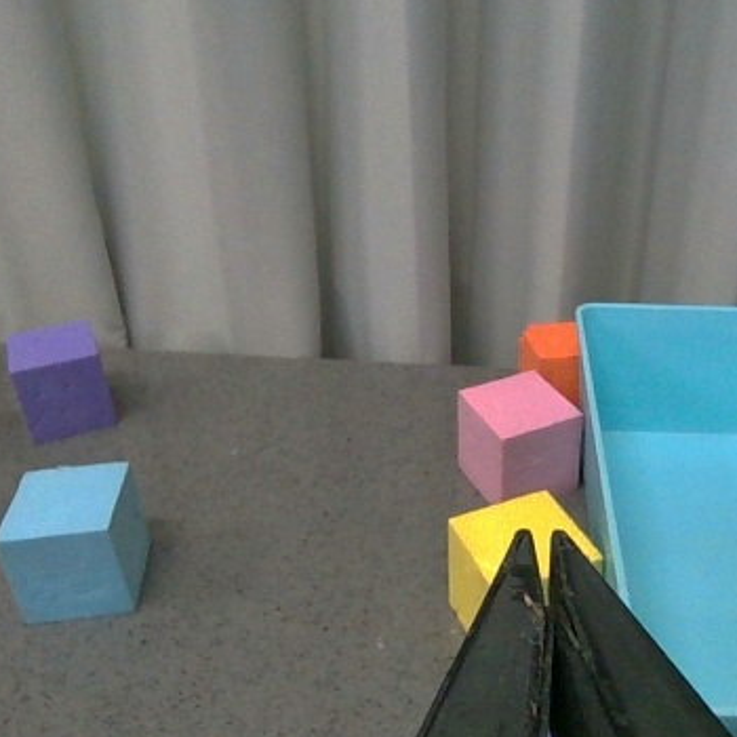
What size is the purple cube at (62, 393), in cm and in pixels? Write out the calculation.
Actual span: about 8.4 cm
Opposite edges: (44, 327), (74, 435)
Span in the image = sqrt((74 - 44)^2 + (435 - 327)^2) = 112 px
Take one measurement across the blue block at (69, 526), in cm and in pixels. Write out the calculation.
Actual span: about 8.2 cm
Opposite edges: (63, 467), (80, 616)
Span in the image = sqrt((80 - 63)^2 + (616 - 467)^2) = 150 px
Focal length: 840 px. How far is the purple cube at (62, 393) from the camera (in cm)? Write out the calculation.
Distance from the camera = focal length * actual span / span in the image = 840 * 8.4 / 112 = 63.0 cm
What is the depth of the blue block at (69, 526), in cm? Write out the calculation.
Distance from the camera = focal length * actual span / span in the image = 840 * 8.2 / 150 = 45.9 cm
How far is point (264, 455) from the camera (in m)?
0.59
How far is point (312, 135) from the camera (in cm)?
65.0
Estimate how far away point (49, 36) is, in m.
0.60
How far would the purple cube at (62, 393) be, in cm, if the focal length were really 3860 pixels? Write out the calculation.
Distance from the camera = focal length * actual span / span in the image = 3860 * 8.4 / 112 = 289.5 cm
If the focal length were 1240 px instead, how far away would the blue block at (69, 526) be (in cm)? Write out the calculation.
Distance from the camera = focal length * actual span / span in the image = 1240 * 8.2 / 150 = 67.8 cm
